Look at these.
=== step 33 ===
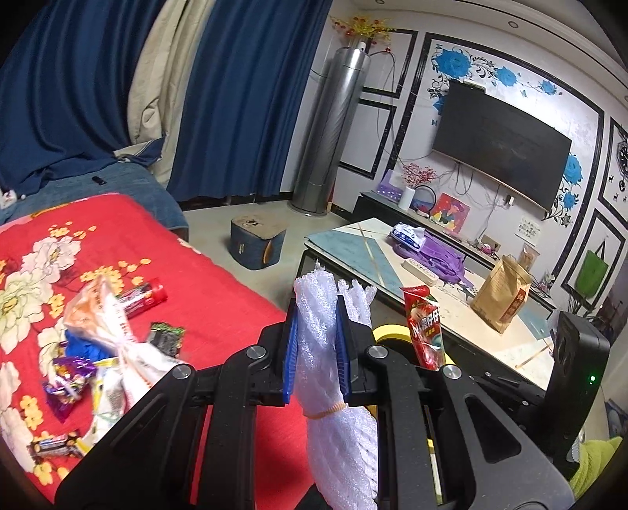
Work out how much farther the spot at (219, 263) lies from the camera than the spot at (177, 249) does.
The spot at (219, 263) sits 0.96 meters further back.
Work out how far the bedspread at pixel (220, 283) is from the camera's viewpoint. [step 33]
About 0.35 meters.
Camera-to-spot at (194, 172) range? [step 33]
I'd say 1.66 meters.
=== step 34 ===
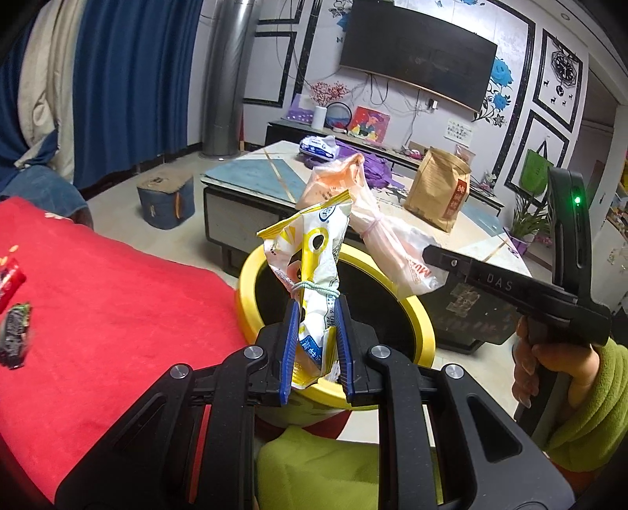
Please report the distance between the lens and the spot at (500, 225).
The camera is 1.01 meters from the spot at (500, 225).
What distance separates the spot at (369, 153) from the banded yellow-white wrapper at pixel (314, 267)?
My estimate is 1.68 meters.
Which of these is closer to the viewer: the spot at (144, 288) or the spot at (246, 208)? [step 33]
Should be the spot at (144, 288).
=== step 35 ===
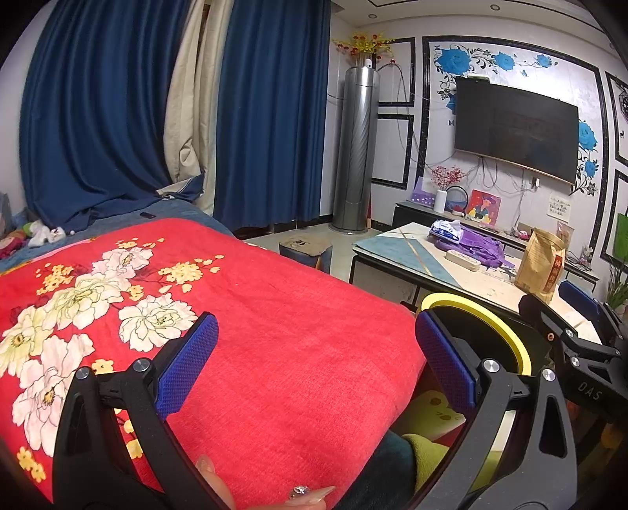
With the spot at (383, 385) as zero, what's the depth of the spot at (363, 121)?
About 1.92 meters further away.
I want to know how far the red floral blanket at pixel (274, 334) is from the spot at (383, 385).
Looks like 0.13 meters.
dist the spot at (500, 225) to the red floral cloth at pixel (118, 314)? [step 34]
1.46 meters or so.
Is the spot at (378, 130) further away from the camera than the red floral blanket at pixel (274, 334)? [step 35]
yes
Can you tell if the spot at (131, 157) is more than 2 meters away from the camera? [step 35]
no
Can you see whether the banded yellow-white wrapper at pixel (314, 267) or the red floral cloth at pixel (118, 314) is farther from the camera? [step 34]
That would be the red floral cloth.
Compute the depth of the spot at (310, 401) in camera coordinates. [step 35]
About 0.18 meters.
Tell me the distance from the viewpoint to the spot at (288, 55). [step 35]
Somewhere near 1.65 meters.
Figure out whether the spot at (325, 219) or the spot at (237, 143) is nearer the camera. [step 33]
Looks like the spot at (237, 143).
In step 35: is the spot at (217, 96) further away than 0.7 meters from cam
yes
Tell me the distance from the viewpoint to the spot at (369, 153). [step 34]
I'd say 1.60 meters.
